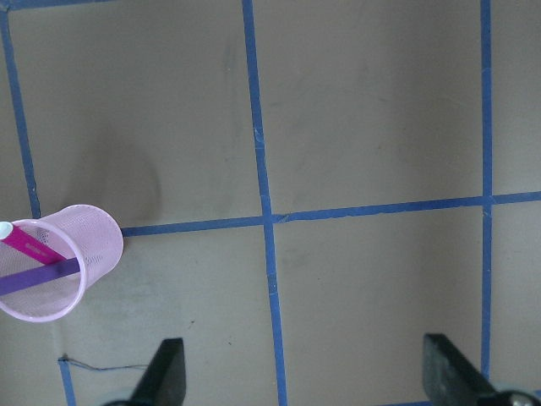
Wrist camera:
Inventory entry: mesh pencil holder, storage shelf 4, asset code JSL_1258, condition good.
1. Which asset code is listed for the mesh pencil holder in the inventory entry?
The asset code listed is JSL_1258.
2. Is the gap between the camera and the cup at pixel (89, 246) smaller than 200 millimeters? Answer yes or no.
no
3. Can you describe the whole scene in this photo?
A grey surface is divided into a grid by strips of blue tape. At the left, a pink perforated cup lies on its side with a pink marker and a purple stick-like item in its opening. Two dark gripper fingers show at the bottom edge.
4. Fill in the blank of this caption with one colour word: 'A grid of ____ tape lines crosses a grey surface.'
Blue
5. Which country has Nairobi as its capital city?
Kenya
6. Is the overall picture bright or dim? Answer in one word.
Dim
